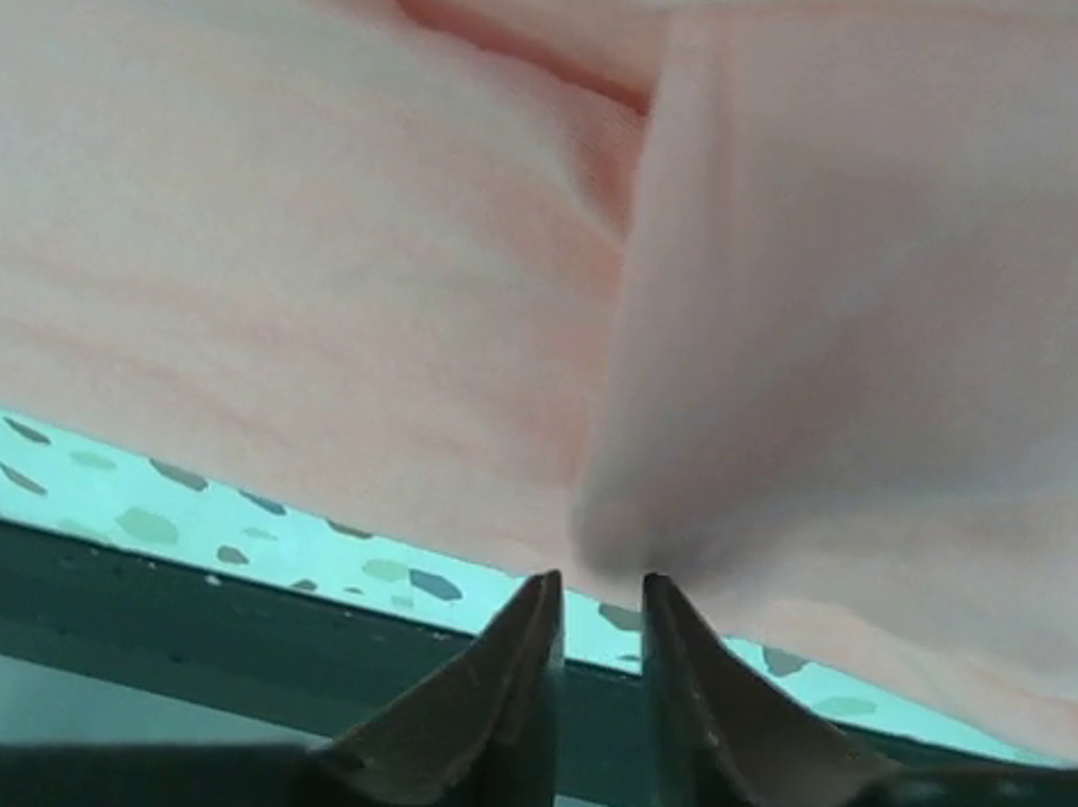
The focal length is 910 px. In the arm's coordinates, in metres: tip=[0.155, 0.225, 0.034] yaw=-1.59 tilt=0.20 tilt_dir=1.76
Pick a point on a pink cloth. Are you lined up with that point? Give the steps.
Pink cloth: at (907, 338)
Where the gripper would land: (615, 520)
Gap right in the picture ~ 0.039 m
Gap up in the picture ~ 0.042 m
Picture right, in the arm's axes = (cos(yaw), sin(yaw)) = (cos(-1.59), sin(-1.59)) = (-0.019, -1.000)
Picture up, in the arm's axes = (-sin(yaw), cos(yaw)) = (1.000, -0.019)
Move = gap right * picture right + gap up * picture up = 0.039 * (-0.019, -1.000) + 0.042 * (1.000, -0.019) = (0.041, -0.040) m
Goal = tip + move = (0.155, 0.225) + (0.041, -0.040) = (0.196, 0.185) m
Length of the move = sqrt(0.041**2 + (-0.040)**2) = 0.057 m
Lined up (within 0.02 m)? 0.057 >= 0.02, so no
